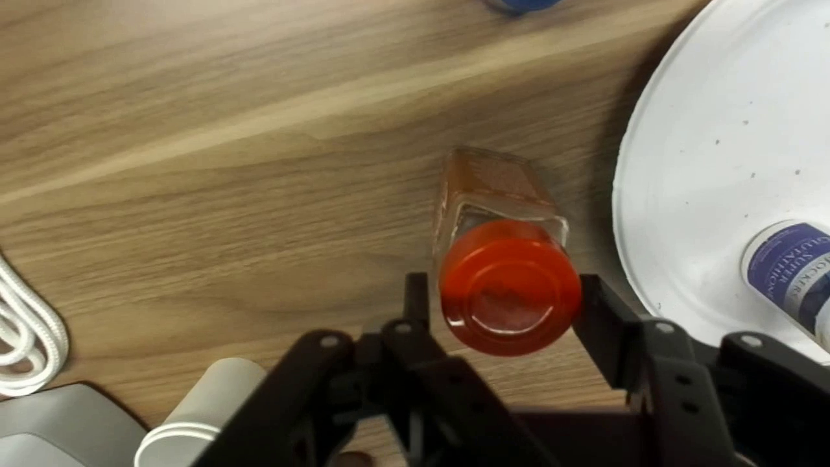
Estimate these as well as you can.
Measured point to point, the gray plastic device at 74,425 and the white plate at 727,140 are 15.4 in apart.
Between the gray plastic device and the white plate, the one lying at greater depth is the gray plastic device.
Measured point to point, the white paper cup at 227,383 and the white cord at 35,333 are 4.8 in apart.
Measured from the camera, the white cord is 11.2 in away.
